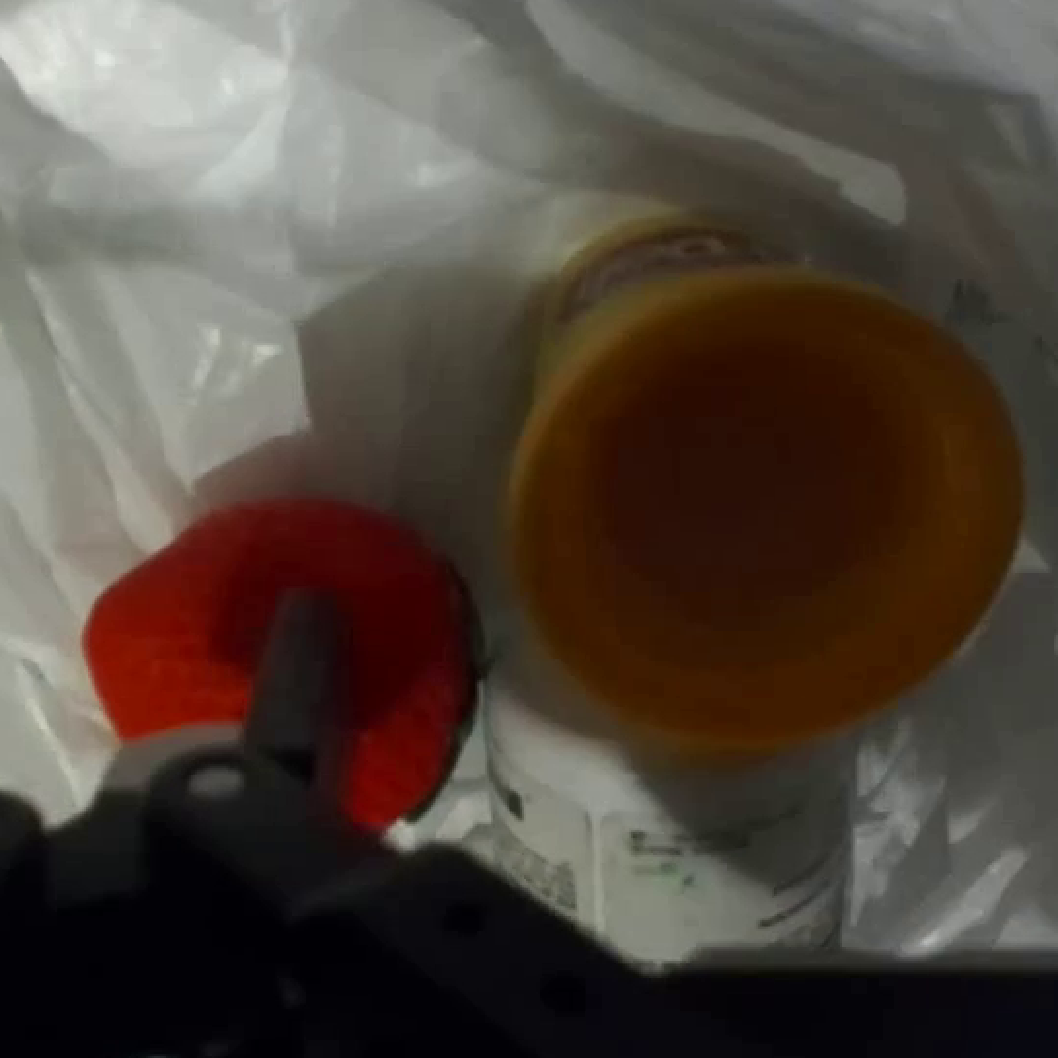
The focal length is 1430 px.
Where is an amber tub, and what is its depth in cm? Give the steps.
Pixel: (764, 511)
Edges: (525, 427), (988, 602)
Span in pixels = sqrt((988 - 525)^2 + (602 - 427)^2) = 495 px
Physical span: about 5.0 cm
Distance from the camera = focal length * physical span / span in pixels = 1430 * 5.0 / 495 = 14.4 cm
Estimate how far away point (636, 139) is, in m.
0.174
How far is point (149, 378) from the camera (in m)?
0.185
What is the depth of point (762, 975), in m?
0.096
